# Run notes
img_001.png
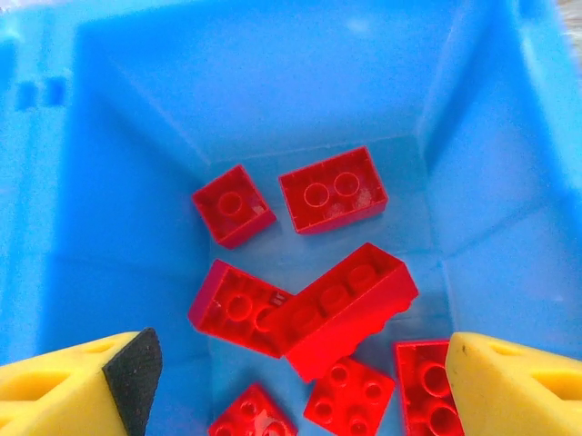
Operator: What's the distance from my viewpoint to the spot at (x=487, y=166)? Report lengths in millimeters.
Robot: Roughly 128 mm.
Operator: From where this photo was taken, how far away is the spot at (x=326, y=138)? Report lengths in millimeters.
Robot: Roughly 195 mm.
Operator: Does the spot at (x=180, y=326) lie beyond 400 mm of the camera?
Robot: No.
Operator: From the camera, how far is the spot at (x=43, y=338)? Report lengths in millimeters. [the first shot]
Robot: Roughly 93 mm.
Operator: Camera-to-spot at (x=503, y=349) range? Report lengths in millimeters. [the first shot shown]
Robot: Roughly 78 mm.
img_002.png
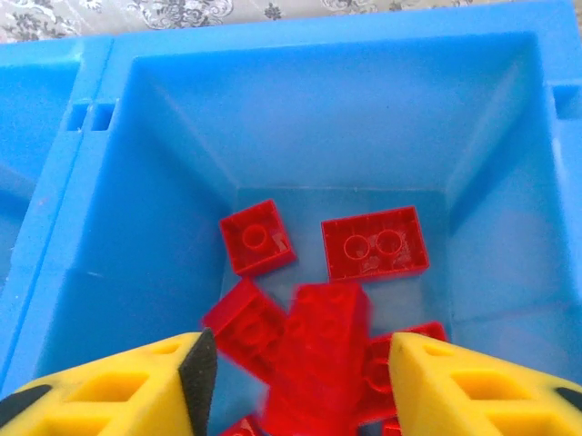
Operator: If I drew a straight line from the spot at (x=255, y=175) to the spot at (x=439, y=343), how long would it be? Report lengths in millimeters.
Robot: Roughly 139 mm.
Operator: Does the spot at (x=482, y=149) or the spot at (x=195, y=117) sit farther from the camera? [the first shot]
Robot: The spot at (x=195, y=117).
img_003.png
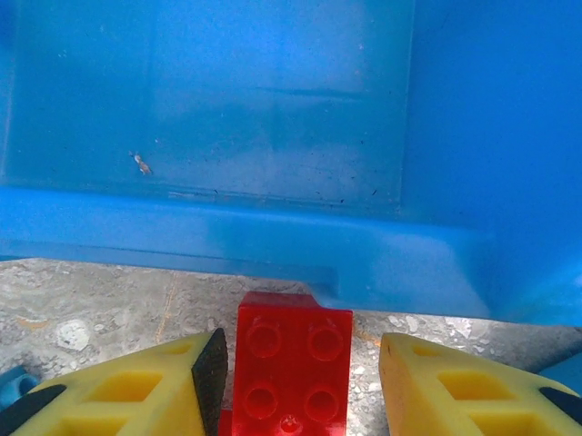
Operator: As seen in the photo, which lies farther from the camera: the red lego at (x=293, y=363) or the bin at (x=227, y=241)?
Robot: The red lego.
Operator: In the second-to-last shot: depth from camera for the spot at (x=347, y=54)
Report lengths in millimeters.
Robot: Roughly 116 mm.
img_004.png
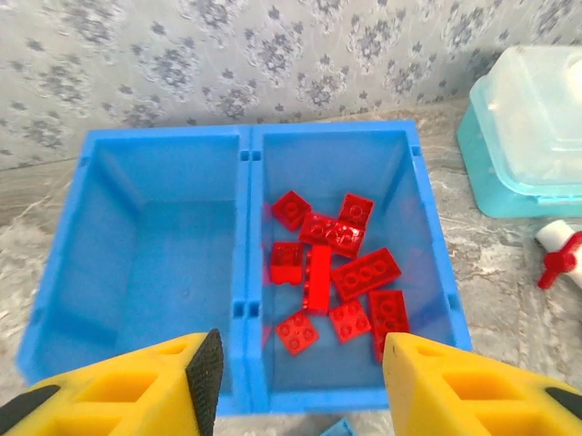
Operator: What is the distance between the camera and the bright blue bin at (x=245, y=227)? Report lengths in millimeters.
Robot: Roughly 279 mm.
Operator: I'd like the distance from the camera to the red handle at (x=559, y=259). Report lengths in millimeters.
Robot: Roughly 340 mm.
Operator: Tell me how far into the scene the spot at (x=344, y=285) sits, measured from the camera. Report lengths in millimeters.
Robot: Roughly 350 mm.
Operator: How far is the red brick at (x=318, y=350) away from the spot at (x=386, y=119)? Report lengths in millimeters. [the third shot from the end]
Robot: Roughly 101 mm.
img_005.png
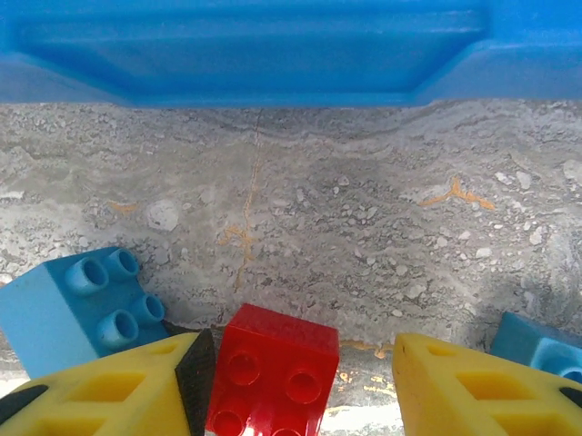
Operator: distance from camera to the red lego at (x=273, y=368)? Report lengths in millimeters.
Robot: Roughly 93 mm.
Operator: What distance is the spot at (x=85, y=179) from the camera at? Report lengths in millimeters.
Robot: Roughly 116 mm.
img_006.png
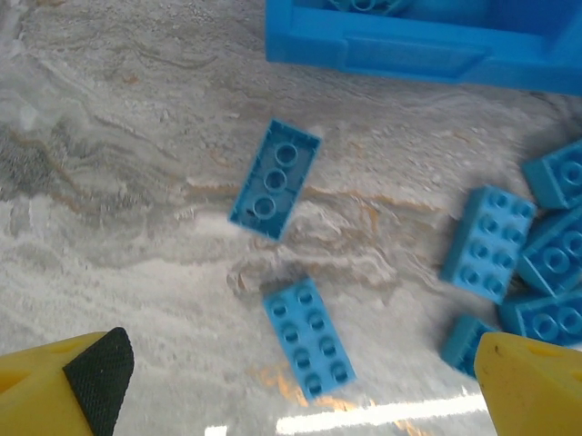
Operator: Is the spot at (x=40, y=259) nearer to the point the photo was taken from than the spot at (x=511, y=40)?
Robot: No.
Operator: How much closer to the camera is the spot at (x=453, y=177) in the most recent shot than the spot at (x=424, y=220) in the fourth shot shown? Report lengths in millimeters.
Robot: 62 mm.
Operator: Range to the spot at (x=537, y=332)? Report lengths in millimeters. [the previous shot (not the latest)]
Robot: Roughly 91 mm.
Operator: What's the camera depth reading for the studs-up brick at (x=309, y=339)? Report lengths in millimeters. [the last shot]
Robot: Roughly 202 mm.
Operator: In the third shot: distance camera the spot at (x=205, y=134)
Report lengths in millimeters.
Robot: Roughly 113 mm.
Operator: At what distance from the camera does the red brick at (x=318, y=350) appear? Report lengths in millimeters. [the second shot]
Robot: Roughly 154 mm.
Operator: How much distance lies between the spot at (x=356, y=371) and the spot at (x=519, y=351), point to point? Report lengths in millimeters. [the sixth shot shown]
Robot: Roughly 162 mm.
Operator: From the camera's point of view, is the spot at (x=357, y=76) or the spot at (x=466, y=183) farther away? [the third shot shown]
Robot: The spot at (x=357, y=76).
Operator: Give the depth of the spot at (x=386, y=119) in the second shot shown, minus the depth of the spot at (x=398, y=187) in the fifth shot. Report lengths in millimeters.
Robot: 37 mm.
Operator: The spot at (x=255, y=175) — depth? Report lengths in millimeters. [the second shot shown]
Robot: Roughly 197 mm.
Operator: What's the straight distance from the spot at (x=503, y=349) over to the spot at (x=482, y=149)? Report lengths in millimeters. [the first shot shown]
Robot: Roughly 79 mm.
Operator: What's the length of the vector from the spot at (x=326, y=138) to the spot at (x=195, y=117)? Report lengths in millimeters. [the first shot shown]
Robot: Roughly 70 mm.
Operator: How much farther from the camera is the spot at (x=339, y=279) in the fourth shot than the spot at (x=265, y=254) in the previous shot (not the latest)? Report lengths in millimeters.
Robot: 240 mm.
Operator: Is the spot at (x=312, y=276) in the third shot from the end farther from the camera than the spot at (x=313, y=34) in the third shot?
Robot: Yes.
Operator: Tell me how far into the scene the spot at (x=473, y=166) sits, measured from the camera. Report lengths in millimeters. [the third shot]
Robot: Roughly 72 mm.
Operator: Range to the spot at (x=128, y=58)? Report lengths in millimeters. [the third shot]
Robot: Roughly 113 mm.
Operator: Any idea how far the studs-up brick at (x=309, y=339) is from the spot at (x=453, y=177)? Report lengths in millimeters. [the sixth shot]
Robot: Roughly 136 mm.
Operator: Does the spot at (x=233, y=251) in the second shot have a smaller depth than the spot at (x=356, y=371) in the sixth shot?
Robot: Yes.
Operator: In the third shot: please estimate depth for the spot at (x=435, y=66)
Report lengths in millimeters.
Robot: Roughly 96 mm.
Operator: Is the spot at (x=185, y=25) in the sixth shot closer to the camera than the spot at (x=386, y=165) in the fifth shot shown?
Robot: No.
